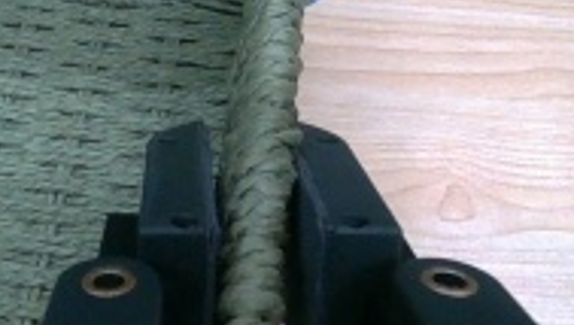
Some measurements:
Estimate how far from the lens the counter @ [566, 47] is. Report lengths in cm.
About 27.4 cm.
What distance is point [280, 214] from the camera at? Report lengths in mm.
About 89 mm.
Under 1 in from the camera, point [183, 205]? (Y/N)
N.
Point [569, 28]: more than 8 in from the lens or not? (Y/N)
Y.
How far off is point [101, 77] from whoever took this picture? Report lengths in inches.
About 8.9 in.
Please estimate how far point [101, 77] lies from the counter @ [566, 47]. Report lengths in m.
About 0.178 m.
